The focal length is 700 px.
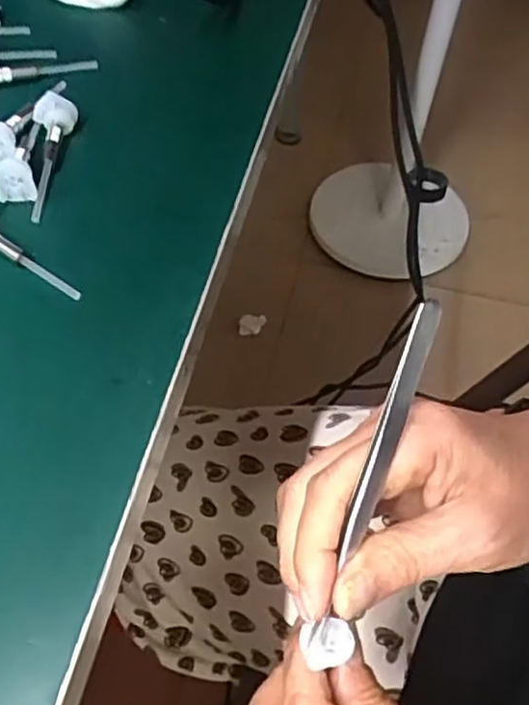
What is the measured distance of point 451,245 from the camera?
1168 millimetres

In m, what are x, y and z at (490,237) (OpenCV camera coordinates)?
(0.390, -0.198, 1.208)

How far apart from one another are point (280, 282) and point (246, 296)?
5.9cm

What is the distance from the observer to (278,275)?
110.3 centimetres

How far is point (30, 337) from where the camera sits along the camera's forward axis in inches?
10.32

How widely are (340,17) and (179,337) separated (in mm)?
893

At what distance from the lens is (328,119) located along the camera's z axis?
1.301 metres

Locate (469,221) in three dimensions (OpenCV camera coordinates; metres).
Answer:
(0.353, -0.224, 1.206)

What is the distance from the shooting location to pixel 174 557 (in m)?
0.489

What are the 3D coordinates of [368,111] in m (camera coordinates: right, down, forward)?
(0.193, -0.447, 1.302)

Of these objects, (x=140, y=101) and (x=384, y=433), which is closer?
(x=384, y=433)

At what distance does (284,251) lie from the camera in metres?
1.122

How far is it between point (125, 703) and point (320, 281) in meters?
0.659

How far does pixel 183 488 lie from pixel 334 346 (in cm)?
62.4

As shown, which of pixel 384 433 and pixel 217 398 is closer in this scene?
pixel 384 433

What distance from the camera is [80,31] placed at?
0.380 metres

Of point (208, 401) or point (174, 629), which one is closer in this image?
point (174, 629)

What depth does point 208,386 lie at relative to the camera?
1.066 m

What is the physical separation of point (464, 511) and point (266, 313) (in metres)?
0.859

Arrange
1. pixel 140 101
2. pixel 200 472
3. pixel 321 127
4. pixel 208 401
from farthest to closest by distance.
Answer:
pixel 321 127 → pixel 208 401 → pixel 200 472 → pixel 140 101

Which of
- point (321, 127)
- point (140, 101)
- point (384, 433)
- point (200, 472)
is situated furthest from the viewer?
point (321, 127)

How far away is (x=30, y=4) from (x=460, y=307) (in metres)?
0.862

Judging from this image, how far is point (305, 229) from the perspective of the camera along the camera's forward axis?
3.785 feet
